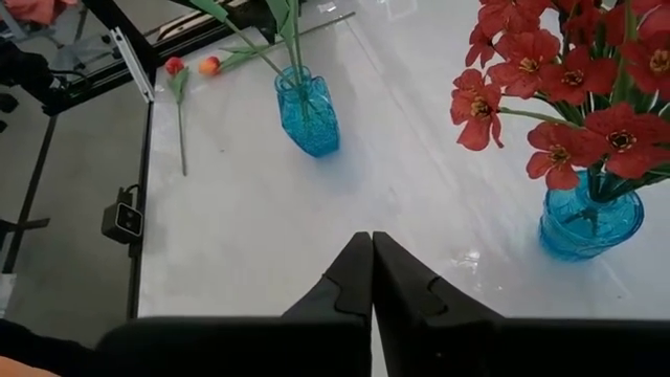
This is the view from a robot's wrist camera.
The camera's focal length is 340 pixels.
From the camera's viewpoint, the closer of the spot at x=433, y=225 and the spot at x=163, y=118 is the spot at x=433, y=225.
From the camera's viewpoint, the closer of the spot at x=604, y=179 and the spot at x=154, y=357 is the spot at x=154, y=357.
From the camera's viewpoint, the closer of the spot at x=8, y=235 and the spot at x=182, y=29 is the spot at x=182, y=29.
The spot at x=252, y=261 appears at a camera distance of 0.441 m.
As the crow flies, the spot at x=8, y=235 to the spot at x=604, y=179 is 2.858 m.
